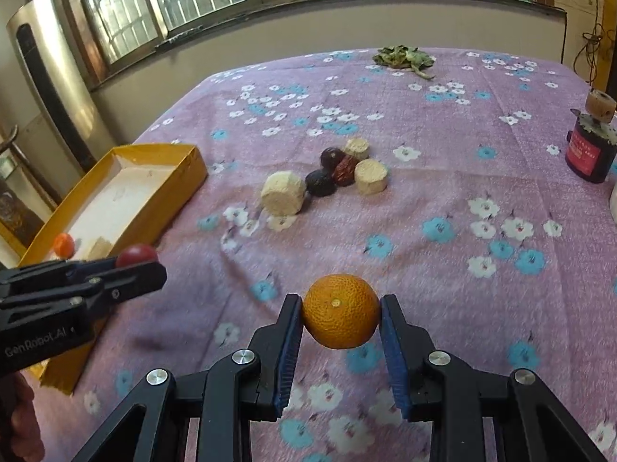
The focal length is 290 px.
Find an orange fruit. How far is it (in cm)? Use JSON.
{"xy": [340, 305], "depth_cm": 10.6}
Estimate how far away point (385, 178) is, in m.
0.246
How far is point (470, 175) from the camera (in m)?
0.247
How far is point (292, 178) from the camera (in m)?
0.236
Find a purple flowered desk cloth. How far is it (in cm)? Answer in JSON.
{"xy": [498, 252], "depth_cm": 19.1}
